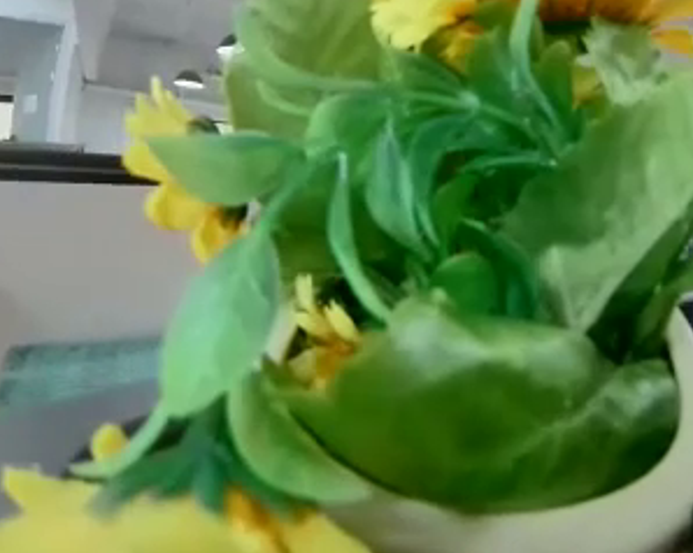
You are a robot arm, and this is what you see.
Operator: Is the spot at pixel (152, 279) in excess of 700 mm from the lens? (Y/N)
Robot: N
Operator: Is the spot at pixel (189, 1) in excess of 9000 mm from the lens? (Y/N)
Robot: N
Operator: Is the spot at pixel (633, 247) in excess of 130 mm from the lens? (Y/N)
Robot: N
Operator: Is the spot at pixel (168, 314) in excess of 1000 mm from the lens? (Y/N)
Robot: N
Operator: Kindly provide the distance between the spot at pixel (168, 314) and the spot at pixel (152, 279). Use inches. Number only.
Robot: 2.2
